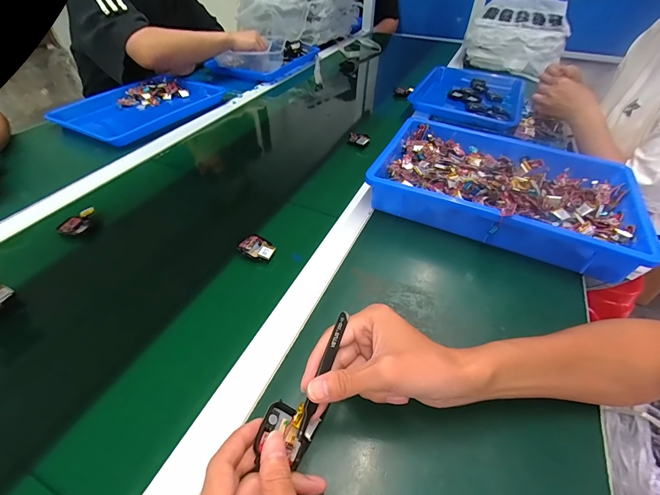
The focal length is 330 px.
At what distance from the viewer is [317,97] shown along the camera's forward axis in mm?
1315

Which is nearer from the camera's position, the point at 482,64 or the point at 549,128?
the point at 549,128

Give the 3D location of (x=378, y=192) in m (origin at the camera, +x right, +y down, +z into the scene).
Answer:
(0.072, -0.081, 0.485)

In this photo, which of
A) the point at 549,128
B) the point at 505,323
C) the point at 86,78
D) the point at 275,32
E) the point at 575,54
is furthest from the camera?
the point at 575,54

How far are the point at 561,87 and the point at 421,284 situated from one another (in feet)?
1.801

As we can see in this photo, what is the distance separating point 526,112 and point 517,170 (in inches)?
15.53

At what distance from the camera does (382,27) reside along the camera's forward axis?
176.7 cm

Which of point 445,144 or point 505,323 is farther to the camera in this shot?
point 445,144

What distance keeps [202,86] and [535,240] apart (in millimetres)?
836

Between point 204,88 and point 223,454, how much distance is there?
87.2 centimetres

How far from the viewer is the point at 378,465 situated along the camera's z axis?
27.6cm

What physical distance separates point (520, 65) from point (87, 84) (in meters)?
1.346

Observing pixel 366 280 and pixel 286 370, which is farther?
pixel 366 280

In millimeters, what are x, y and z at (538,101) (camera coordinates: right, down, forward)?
(461, -322, 723)

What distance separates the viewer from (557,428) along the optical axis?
0.299 meters

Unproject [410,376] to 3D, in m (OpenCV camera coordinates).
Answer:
(0.062, 0.100, 0.253)

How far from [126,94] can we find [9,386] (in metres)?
0.655

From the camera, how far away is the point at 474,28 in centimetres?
99.6

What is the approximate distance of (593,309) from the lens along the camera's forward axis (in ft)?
2.858

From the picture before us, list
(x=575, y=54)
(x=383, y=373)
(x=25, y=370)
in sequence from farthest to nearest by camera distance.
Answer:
1. (x=575, y=54)
2. (x=25, y=370)
3. (x=383, y=373)

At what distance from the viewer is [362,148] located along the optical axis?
2.225 ft

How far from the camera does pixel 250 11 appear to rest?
116.6 centimetres

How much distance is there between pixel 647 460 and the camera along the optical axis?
1.671ft
